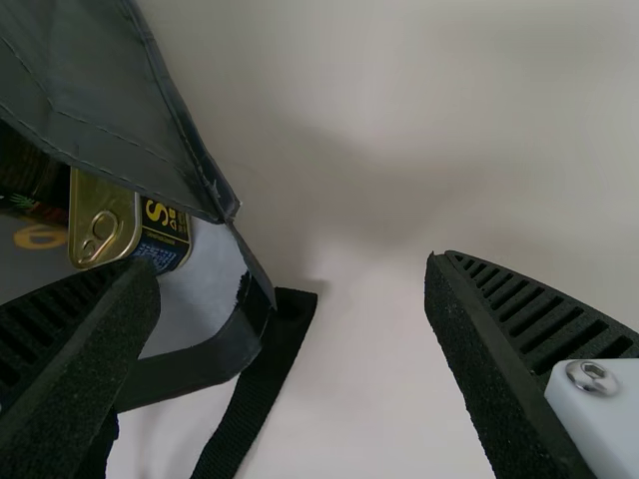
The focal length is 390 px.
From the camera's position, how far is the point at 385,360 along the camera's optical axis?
0.195 metres

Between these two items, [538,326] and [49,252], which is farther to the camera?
[49,252]

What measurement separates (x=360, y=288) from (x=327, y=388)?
0.054 metres

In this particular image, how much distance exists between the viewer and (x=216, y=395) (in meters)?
0.224

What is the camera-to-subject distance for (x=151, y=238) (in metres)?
0.228

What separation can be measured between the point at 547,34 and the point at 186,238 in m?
0.241

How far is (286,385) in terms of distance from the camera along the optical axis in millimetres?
210

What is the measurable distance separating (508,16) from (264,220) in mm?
184

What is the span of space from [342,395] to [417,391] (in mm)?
38

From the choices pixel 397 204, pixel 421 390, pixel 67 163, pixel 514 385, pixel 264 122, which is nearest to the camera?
pixel 514 385

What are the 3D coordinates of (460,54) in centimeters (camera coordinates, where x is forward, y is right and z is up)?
(22.5, 8.1, 10.7)

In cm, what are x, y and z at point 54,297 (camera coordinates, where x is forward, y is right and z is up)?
(8.8, -6.0, -1.3)

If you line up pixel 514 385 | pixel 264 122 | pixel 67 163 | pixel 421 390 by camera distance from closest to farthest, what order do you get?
pixel 514 385 → pixel 67 163 → pixel 421 390 → pixel 264 122

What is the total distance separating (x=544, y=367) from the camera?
0.071 meters

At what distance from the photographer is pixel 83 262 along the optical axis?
8.96 inches

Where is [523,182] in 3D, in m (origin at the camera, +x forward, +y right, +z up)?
(0.194, 0.101, 0.028)

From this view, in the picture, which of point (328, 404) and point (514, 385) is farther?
point (328, 404)

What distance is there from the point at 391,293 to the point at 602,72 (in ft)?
0.502

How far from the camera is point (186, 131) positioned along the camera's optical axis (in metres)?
0.177

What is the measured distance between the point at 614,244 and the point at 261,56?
0.808 ft

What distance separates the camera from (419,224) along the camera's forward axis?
0.680 feet

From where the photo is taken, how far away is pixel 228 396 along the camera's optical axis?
22.0cm
